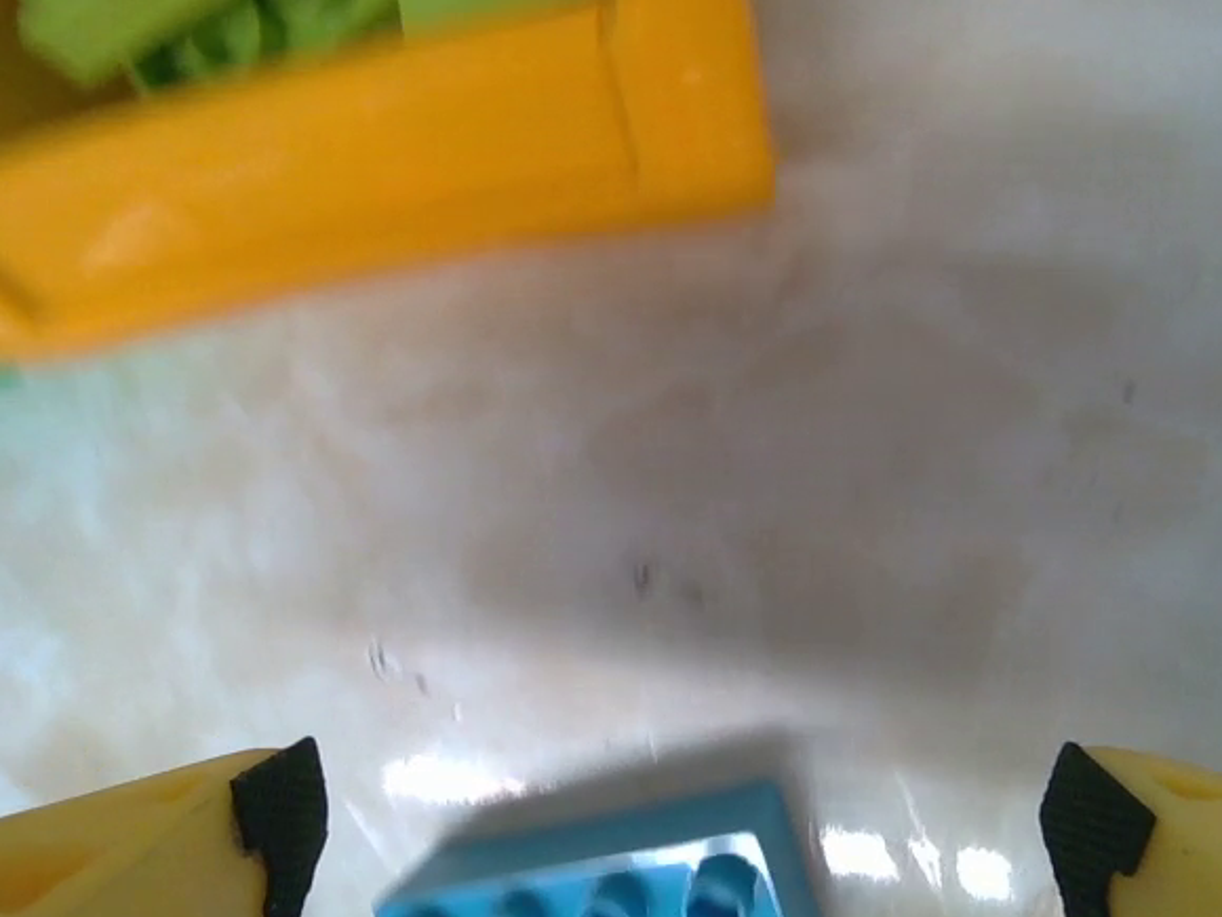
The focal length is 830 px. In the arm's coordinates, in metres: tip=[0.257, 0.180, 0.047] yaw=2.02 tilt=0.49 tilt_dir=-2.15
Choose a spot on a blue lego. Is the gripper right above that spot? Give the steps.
Blue lego: pixel (601, 901)
Where the gripper would land: (744, 691)
Offset right in the picture ~ -0.017 m
Offset up in the picture ~ -0.025 m
Picture right, in the arm's axes = (cos(yaw), sin(yaw)) = (cos(2.02), sin(2.02)) = (-0.434, 0.901)
Picture up, in the arm's axes = (-sin(yaw), cos(yaw)) = (-0.901, -0.434)
Move = offset right * picture right + offset up * picture up = -0.017 * (-0.434, 0.901) + (-0.025) * (-0.901, -0.434) = (0.030, -0.004) m
New position = tip + move = (0.257, 0.180) + (0.030, -0.004) = (0.287, 0.176) m
Distance to move = sqrt(0.030**2 + (-0.004)**2) = 0.030 m
Lined up (within 0.02 m)? 0.030 >= 0.02, so no
